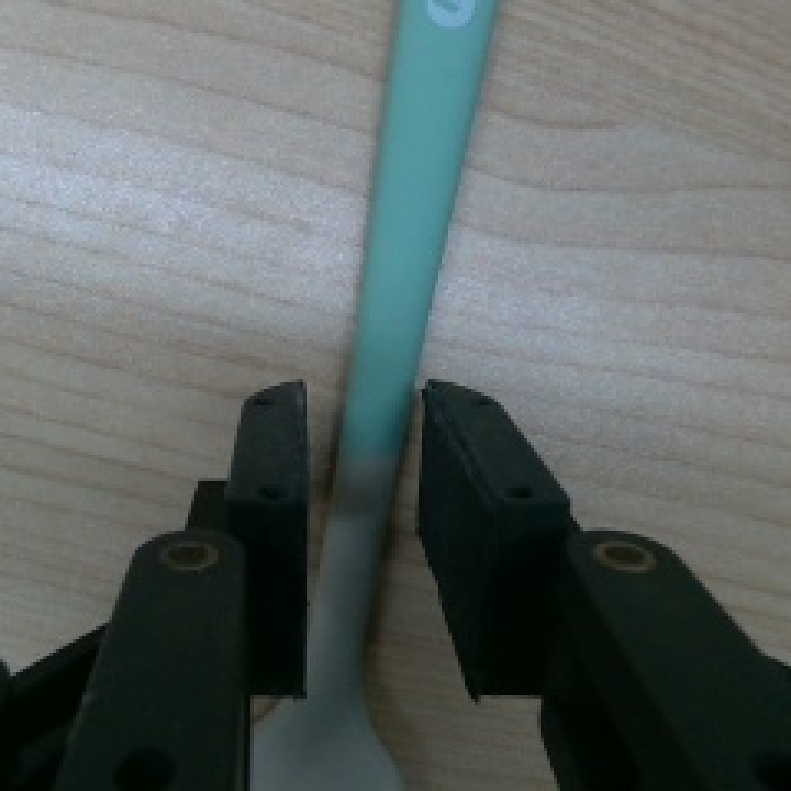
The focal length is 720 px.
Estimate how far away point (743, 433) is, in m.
0.118
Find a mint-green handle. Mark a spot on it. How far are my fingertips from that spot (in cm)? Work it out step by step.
Where the fingertips would meet: pixel (361, 436), depth ≈ 11.2 cm
Mint-green handle: pixel (439, 54), depth ≈ 10.5 cm
Ahead = object depth - fingertip depth = 10.5 - 11.2 = -0.7 cm
Right of the fingertips ≈ 1.1 cm
Down from the fingertips ≈ -5.7 cm
Distance = sqrt(ahead^2 + right^2 + down^2) = sqrt((-0.7)^2 + 1.1^2 + (-5.7)^2) = 5.8 cm
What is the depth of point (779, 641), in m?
0.120
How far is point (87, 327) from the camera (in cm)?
11.4
